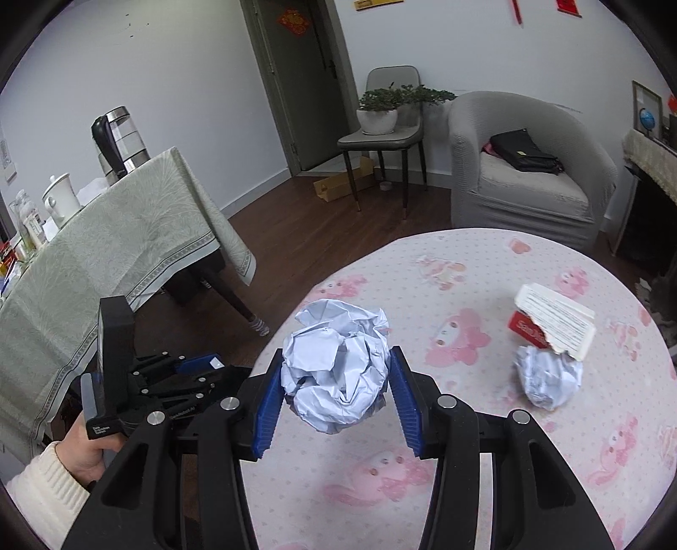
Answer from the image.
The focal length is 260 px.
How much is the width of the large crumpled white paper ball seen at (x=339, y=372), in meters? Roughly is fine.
About 0.04 m
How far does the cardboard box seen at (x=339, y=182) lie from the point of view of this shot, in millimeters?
About 1744 mm
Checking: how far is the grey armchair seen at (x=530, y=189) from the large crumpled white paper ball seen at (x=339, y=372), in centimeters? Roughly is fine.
About 99 cm
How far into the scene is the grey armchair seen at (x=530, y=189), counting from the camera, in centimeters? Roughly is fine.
About 70 cm
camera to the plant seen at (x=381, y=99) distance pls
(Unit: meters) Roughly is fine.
About 0.98 m
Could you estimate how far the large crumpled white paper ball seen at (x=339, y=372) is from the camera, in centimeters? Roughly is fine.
About 10 cm
